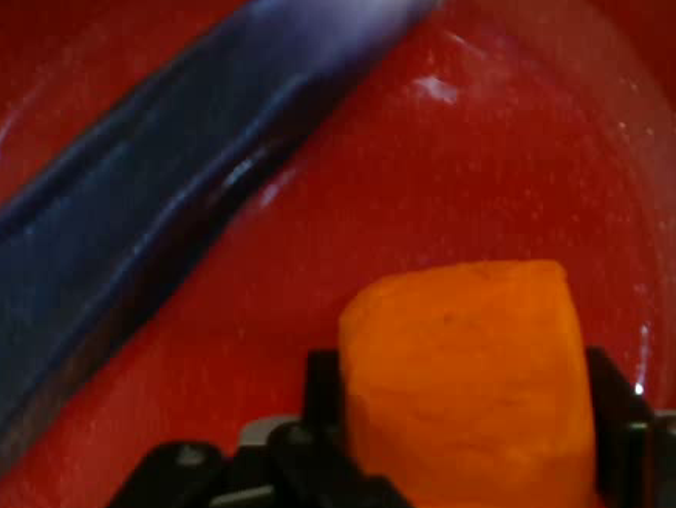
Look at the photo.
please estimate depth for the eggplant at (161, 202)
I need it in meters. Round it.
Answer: 0.21 m
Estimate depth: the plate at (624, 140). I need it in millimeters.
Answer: 242 mm
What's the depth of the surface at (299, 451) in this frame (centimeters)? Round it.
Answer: 13 cm
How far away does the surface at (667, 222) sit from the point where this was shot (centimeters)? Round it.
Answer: 24 cm
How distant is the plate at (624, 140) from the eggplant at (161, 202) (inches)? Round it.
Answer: 5 in
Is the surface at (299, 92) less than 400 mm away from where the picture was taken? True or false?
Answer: True
